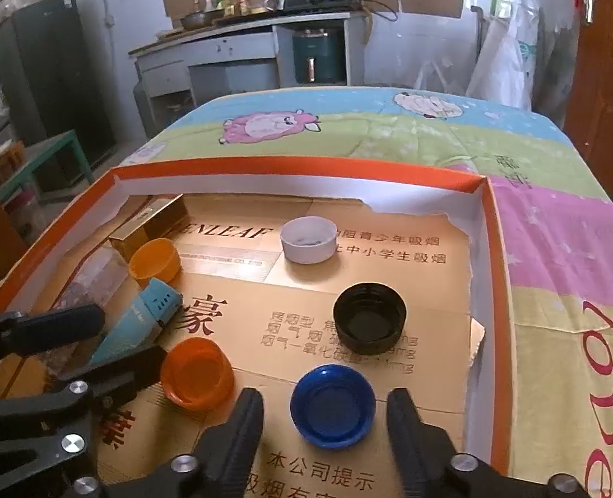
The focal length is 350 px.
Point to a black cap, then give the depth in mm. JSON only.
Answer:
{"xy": [371, 319], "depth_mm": 139}

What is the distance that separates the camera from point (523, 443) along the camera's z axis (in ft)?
0.332

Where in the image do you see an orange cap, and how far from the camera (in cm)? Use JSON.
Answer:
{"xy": [197, 372], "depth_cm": 13.4}

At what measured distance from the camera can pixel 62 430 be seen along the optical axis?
7.4 cm

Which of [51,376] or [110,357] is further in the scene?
[51,376]

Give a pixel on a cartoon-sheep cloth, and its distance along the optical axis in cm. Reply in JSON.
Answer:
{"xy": [586, 271], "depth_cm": 16.6}

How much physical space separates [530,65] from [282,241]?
4.453ft

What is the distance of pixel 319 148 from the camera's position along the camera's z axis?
0.312 meters

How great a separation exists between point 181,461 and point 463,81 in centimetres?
185.3

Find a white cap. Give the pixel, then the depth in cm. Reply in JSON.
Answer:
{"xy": [309, 239], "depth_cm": 18.6}

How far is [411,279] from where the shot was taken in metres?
0.166

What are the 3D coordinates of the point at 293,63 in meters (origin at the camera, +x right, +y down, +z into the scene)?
(-0.077, -0.931, 1.544)

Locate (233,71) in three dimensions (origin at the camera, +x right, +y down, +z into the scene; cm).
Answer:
(-42.7, -105.0, 180.6)

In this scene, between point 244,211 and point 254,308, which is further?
point 244,211

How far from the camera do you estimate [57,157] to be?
1.917 meters

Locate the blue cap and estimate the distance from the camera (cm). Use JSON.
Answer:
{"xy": [333, 404], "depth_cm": 11.5}

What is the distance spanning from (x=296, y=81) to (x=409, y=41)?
2.154 feet

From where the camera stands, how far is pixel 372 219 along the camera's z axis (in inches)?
8.28

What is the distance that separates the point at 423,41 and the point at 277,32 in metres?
0.788

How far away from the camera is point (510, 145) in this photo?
0.307 meters

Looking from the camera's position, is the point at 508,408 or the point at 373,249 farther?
the point at 373,249

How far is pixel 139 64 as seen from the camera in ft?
5.252
